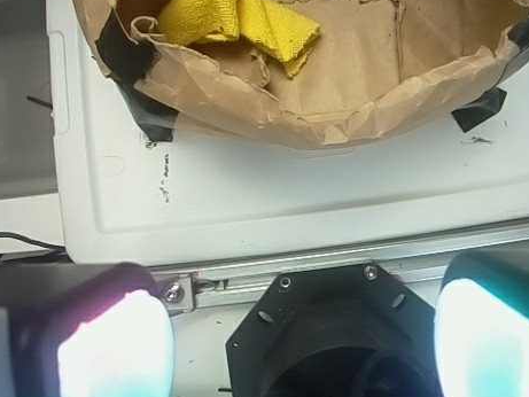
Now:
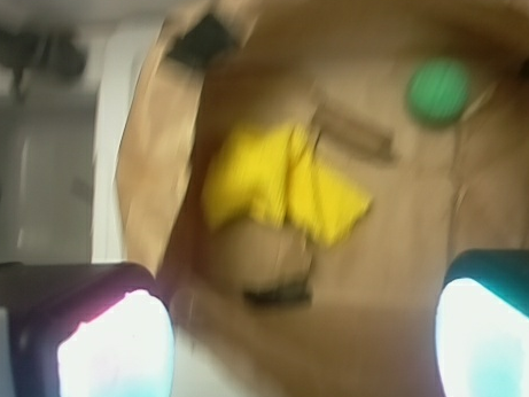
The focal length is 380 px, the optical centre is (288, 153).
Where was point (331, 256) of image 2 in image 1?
[290, 82]
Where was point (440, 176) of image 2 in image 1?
[379, 1]
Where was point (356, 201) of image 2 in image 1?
[305, 26]
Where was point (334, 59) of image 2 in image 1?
out of view
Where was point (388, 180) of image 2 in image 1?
[333, 11]
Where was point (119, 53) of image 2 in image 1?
out of view
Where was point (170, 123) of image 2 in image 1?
out of view
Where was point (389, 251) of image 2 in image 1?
[344, 75]
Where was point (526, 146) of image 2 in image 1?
out of view
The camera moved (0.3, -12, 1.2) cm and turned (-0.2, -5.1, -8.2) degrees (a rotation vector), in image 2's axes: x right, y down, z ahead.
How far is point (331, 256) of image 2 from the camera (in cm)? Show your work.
In image 1: (290, 82)
Lens distortion: small
With the camera's turn undone = (290, 82) rotated by (0.2, 5.1, 8.2) degrees = (334, 84)
Shift in y = 84 - 256 = -172 px
Pixels from centre = 84 - 153 = -69 px
Depth = (focal length · move down - pixels from centre · move ahead) / shift = (380 · (-12) - (-69) · 1.2) / (-172) = (-4560 - (-82.8)) / (-172) = -4477.2 / (-172) = 26.0 cm
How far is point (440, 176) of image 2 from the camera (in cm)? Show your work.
In image 1: (379, 1)
Lens distortion: small
With the camera's turn undone = (379, 1) rotated by (0.2, 5.1, 8.2) degrees = (437, 13)
Shift in y = 13 - 176 = -163 px
Pixels from centre = 13 - 153 = -140 px
Depth = (focal length · move down - pixels from centre · move ahead) / shift = (380 · (-12) - (-140) · 1.2) / (-163) = (-4560 - (-168)) / (-163) = -4392 / (-163) = 26.9 cm
